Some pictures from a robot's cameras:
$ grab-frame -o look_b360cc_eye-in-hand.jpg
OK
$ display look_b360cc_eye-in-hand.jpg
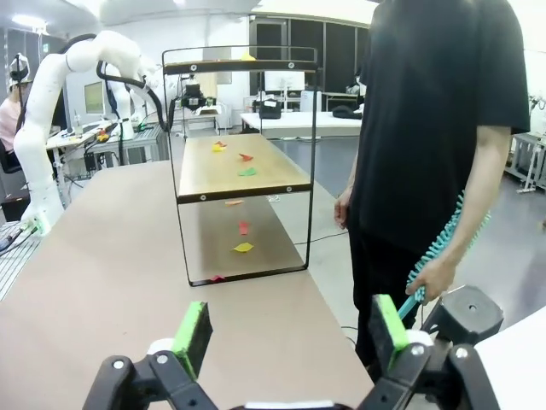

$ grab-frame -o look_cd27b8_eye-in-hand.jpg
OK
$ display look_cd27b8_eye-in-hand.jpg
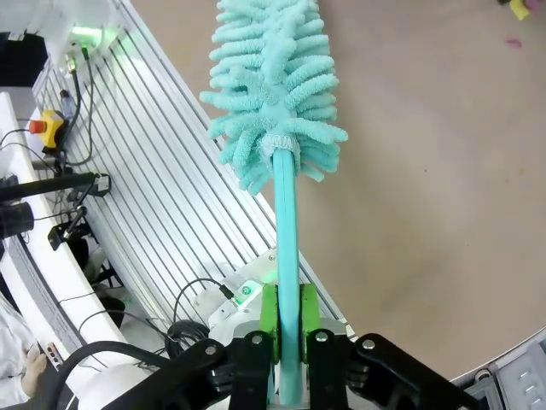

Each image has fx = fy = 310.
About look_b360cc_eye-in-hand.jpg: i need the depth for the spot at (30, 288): 50.2 cm
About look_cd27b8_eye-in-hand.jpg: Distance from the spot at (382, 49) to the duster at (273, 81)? 22.5 cm
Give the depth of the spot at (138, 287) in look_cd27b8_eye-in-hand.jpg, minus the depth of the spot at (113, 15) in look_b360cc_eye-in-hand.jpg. -269.5 cm
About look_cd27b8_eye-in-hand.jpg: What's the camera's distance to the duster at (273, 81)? 14.2 cm
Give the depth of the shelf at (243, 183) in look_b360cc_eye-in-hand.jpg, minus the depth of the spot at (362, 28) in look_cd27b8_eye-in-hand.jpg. 15.6 cm
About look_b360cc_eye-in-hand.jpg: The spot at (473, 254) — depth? 184.5 cm
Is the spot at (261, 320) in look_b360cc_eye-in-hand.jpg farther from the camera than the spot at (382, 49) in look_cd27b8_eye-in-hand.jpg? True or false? true
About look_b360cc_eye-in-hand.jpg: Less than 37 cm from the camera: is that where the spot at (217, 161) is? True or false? false
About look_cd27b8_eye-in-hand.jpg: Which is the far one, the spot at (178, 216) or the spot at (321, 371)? the spot at (178, 216)
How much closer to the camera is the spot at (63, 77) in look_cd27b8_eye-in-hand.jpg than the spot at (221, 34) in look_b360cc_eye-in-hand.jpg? 331.6 cm
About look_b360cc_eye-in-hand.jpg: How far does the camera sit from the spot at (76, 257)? 60.2 cm
